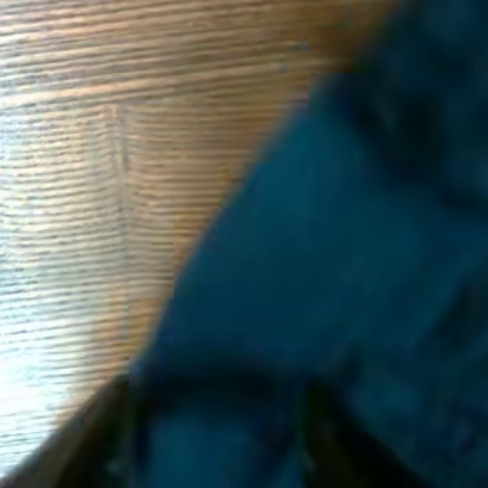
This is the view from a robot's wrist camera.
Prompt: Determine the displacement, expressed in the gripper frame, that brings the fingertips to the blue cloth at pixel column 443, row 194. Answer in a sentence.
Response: The end effector reaches the blue cloth at pixel column 443, row 194 with its fingertips after moving 6.5 cm to the right, 2.6 cm up and 5.2 cm forward.

